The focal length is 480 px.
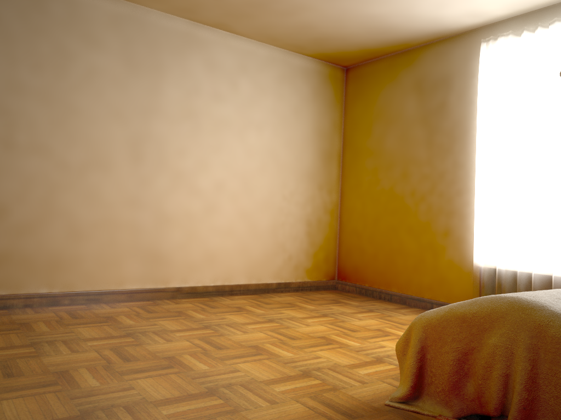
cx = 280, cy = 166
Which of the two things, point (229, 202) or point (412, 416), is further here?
point (229, 202)

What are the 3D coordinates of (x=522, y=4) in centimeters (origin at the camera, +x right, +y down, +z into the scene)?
(185, -124, 370)

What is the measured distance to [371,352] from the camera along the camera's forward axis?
9.19ft

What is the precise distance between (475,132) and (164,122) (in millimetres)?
2655

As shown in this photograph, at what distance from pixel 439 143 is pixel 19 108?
346 centimetres

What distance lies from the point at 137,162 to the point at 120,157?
0.48 ft

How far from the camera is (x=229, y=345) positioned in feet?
9.11

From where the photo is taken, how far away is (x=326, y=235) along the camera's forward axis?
5.22 m

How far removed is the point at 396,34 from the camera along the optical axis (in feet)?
14.6

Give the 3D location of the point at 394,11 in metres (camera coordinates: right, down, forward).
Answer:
(0.93, -1.27, 3.96)

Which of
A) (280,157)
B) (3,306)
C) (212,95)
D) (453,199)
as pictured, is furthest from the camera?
(280,157)

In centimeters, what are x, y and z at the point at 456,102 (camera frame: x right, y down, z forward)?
(156, -57, 428)

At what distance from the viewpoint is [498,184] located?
3831 millimetres

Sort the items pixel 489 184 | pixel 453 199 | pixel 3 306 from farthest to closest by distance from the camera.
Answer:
pixel 453 199
pixel 489 184
pixel 3 306

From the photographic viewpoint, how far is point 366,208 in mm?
5020

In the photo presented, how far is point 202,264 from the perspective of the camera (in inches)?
171

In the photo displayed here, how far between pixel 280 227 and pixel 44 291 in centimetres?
219

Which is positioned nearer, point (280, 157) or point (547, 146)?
point (547, 146)

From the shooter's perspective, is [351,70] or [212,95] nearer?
[212,95]

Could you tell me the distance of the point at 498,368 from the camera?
5.69ft

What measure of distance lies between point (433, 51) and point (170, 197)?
109 inches

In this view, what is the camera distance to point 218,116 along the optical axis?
4.51m

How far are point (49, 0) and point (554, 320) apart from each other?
3823mm
